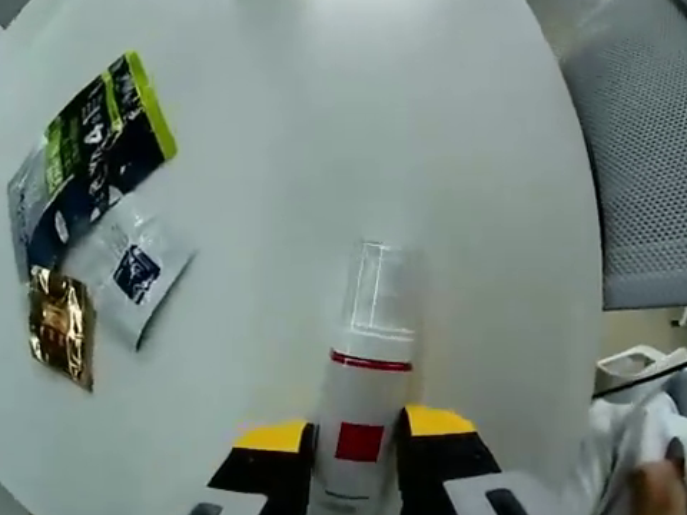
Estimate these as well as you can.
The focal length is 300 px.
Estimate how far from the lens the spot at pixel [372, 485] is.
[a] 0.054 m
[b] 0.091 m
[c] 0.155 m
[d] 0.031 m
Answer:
b
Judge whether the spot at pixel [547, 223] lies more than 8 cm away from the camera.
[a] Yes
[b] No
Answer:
a
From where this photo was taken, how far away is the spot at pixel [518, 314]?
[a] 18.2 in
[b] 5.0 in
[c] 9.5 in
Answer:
b
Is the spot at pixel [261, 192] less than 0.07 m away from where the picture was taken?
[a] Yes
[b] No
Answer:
b
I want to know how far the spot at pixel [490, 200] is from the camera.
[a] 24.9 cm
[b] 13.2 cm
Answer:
b
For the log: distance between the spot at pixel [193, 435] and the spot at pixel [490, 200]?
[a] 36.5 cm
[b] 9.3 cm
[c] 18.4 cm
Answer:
c
